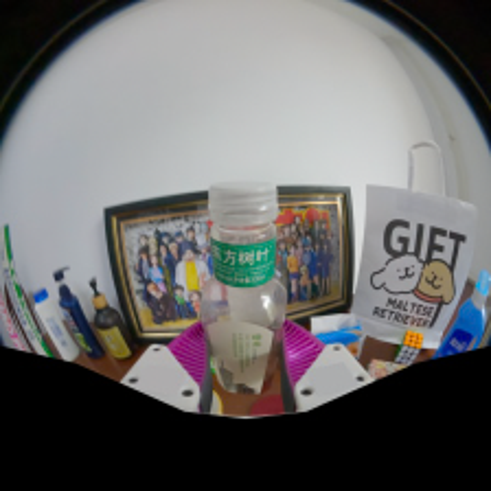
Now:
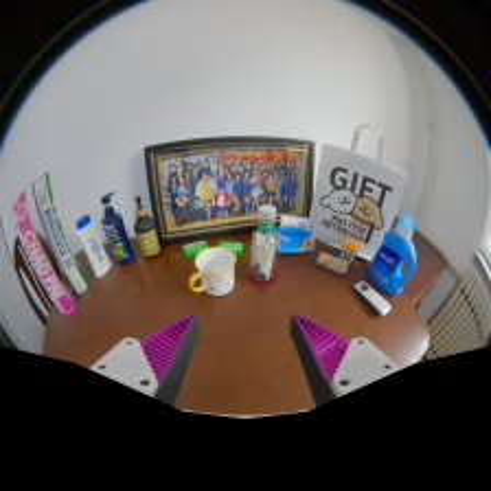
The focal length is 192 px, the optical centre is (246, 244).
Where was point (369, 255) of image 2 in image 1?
[434, 342]
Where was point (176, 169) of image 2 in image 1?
[148, 243]
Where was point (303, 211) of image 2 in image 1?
[342, 294]
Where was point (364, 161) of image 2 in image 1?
[430, 202]
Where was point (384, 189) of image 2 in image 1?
[457, 241]
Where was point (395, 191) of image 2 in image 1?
[468, 240]
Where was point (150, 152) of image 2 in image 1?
[111, 215]
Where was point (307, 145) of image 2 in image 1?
[341, 195]
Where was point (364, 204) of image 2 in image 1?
[433, 273]
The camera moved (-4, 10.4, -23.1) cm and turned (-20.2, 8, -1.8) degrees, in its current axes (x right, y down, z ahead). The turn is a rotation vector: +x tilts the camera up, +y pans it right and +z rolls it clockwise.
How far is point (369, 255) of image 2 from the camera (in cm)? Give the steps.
In image 1: (434, 342)
Lens distortion: too large to triangulate
Depth ≈ 56.6 cm
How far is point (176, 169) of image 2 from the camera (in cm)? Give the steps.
In image 1: (148, 243)
Lens distortion: too large to triangulate
Depth ≈ 55.5 cm
